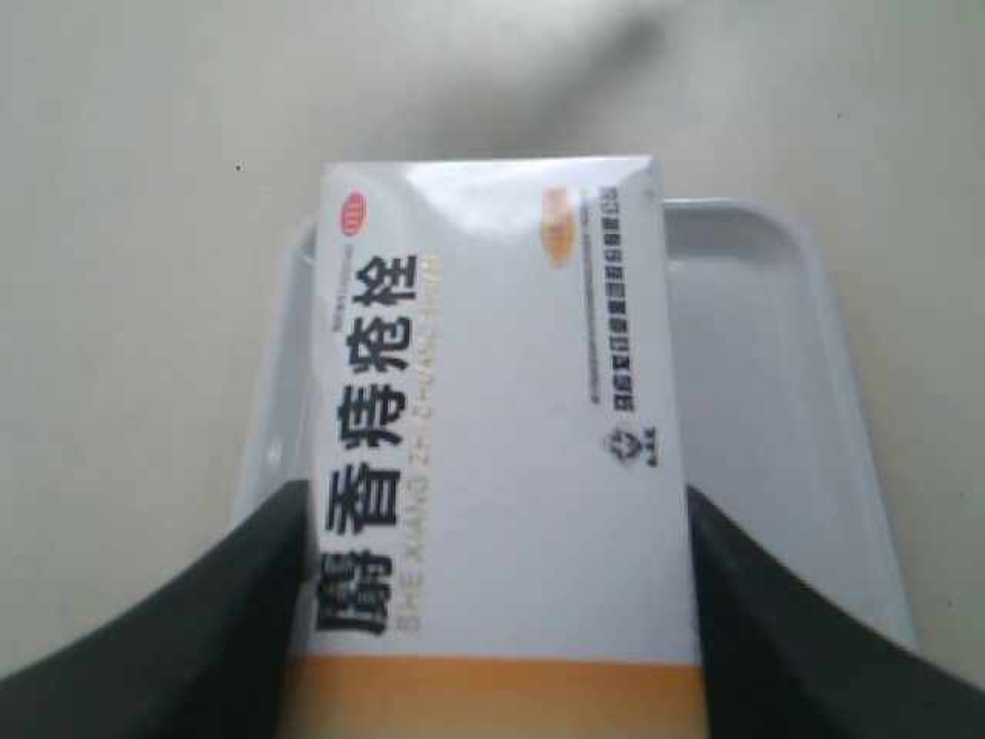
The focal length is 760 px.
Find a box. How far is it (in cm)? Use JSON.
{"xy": [493, 433], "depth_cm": 9.9}
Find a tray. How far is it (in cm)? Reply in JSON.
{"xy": [785, 401], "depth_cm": 24.9}
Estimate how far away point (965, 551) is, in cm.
22.5
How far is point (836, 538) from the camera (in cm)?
22.6
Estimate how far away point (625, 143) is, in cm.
30.5
